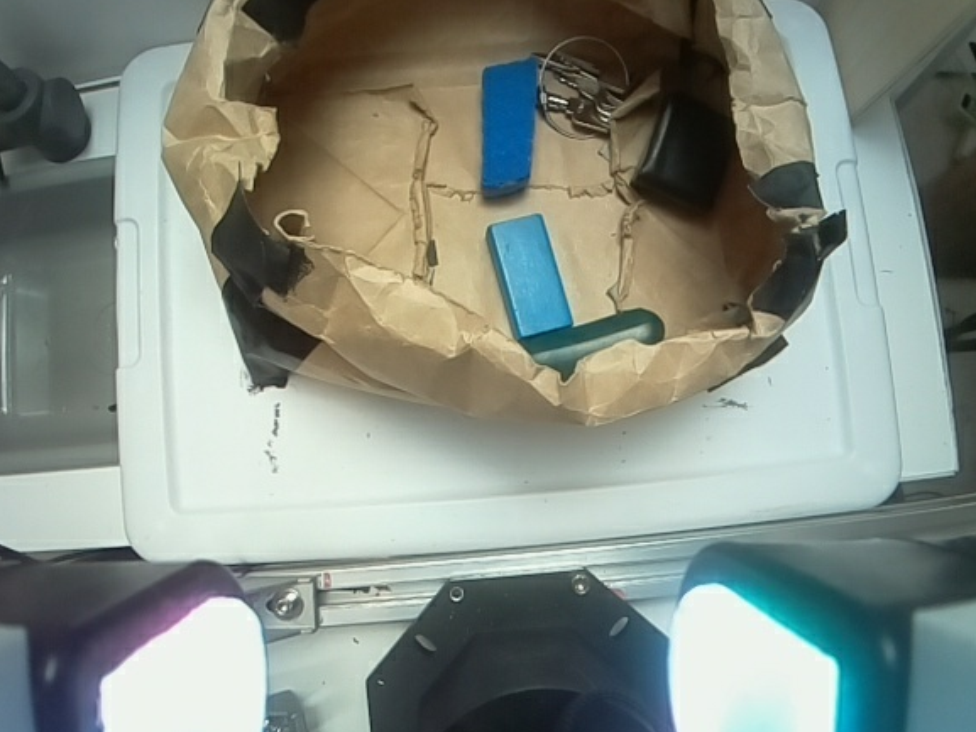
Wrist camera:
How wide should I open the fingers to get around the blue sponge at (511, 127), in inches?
roughly 1.1 in
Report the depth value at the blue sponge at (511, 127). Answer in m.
roughly 0.290 m
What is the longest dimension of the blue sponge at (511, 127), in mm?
roughly 72 mm
